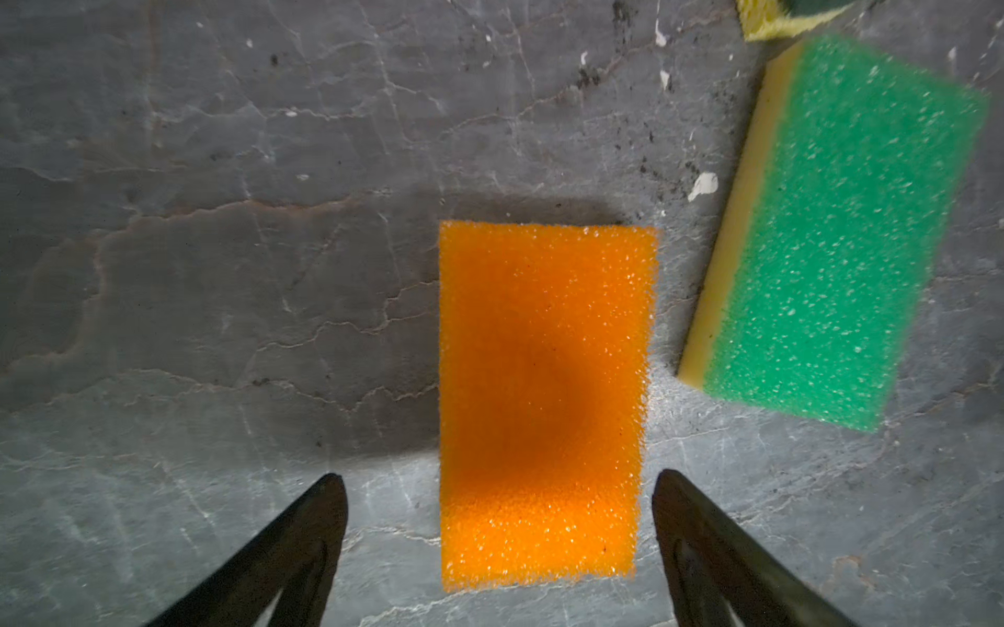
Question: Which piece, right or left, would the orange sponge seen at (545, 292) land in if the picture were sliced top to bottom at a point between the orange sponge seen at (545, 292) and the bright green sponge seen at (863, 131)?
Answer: left

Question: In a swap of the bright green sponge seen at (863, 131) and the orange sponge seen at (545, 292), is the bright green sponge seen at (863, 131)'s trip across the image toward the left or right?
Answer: left

